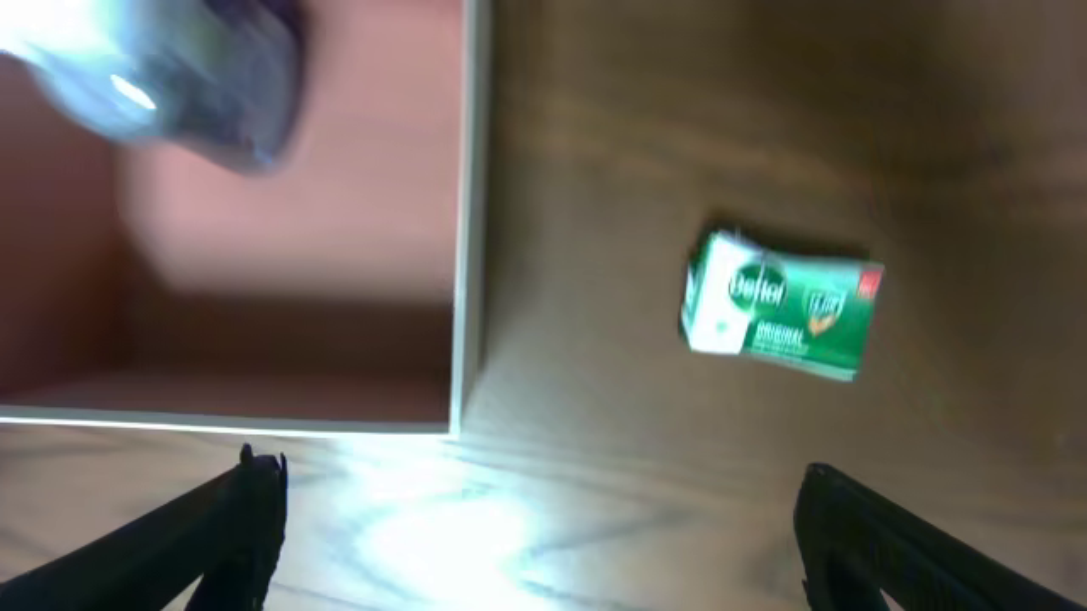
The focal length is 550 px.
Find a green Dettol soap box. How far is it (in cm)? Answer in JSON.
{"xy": [778, 306], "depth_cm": 25.9}
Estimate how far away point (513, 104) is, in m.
0.28
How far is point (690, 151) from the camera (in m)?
0.28
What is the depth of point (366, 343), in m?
0.29
